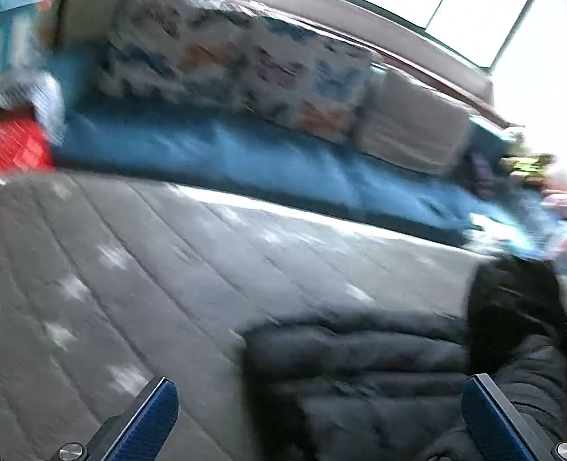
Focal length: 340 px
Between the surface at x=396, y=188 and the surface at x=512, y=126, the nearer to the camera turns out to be the surface at x=396, y=188.
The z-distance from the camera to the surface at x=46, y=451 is 0.17 m.
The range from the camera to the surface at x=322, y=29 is 1.73 m.
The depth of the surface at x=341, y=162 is 1.39 m.
